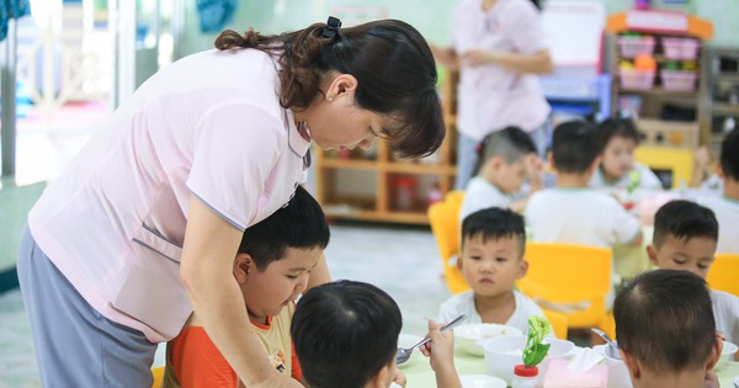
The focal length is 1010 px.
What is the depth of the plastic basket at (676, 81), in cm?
678.1
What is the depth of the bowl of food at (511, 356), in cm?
215.2
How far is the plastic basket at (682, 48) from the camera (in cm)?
676.6
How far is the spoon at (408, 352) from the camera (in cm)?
215.6
